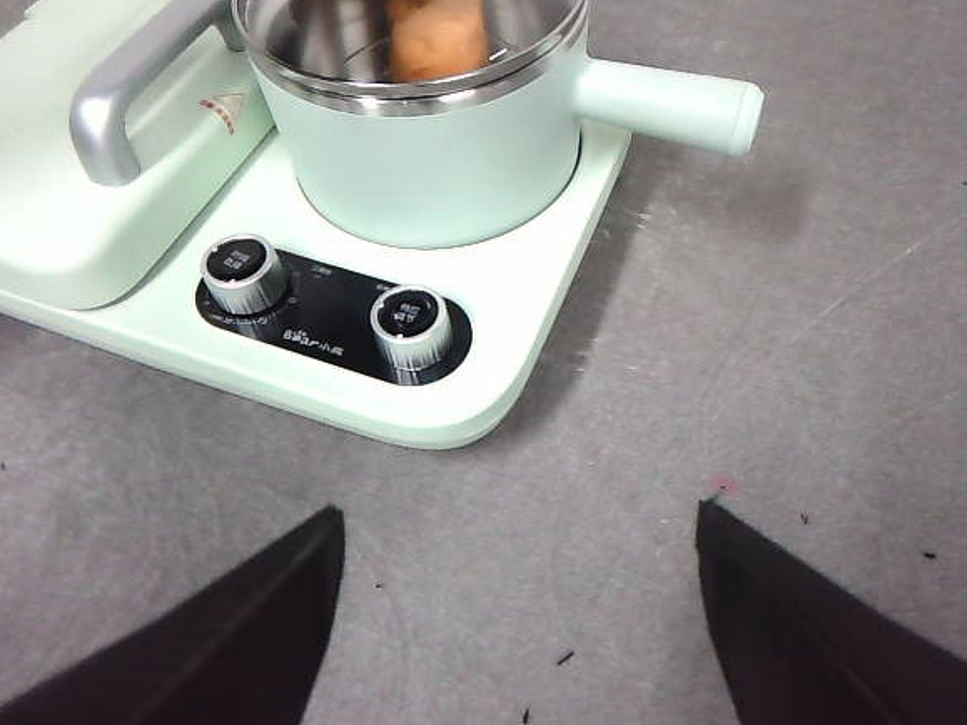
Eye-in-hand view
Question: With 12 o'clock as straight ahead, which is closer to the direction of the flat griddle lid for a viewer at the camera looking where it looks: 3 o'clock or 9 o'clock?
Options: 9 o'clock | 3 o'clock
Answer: 9 o'clock

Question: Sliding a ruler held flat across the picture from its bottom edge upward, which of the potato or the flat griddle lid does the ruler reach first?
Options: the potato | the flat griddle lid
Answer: the flat griddle lid

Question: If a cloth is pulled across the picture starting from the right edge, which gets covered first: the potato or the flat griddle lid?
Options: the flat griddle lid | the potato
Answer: the potato

